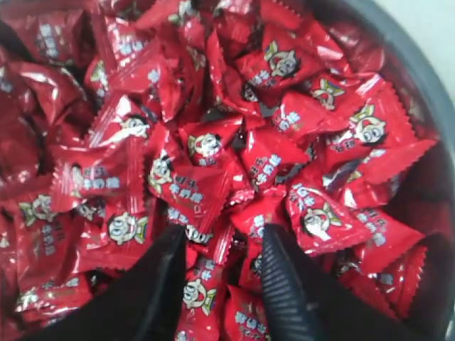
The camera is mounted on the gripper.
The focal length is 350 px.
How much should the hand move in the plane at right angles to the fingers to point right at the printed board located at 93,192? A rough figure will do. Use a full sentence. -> I can't tell, because I don't see any printed board.
Find any red candies and give the pixel. -> 206,153
